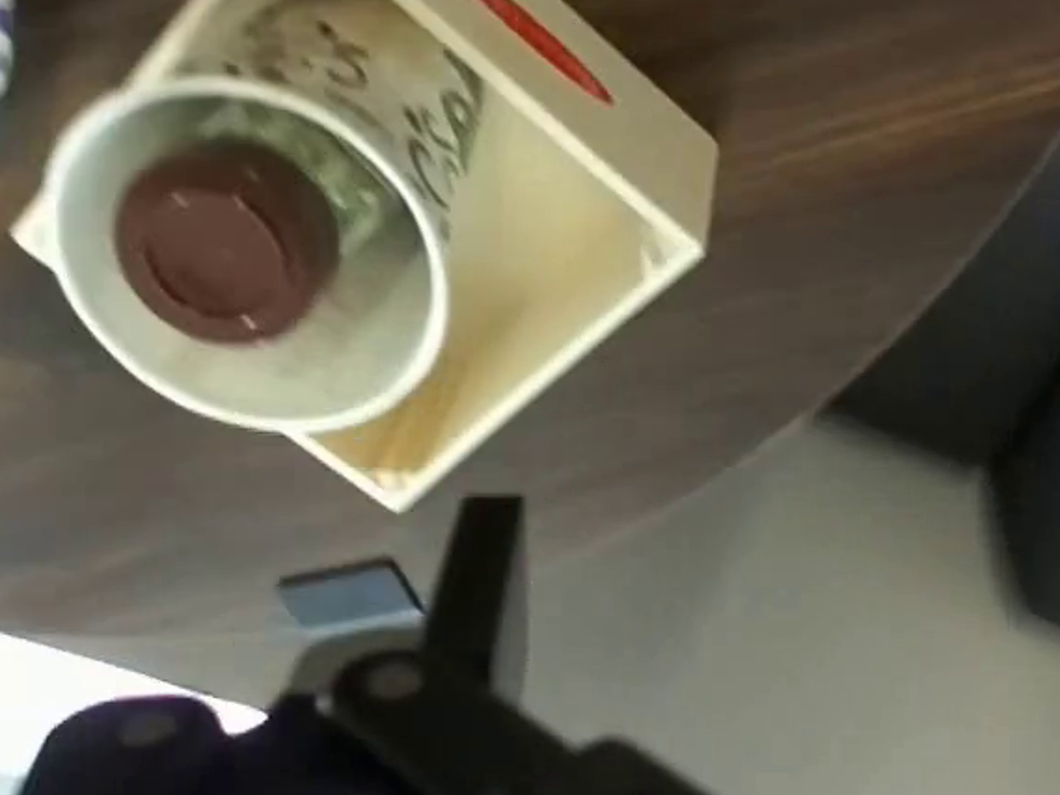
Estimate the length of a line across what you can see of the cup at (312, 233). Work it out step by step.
Real size ≈ 8.4 cm
Edge pixels: (154, 75), (436, 357)
Apparent size = √((436 - 154)² + (357 - 75)²) = 399 px
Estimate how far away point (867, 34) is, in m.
0.37
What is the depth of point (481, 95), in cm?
37.8
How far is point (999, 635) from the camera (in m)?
1.17
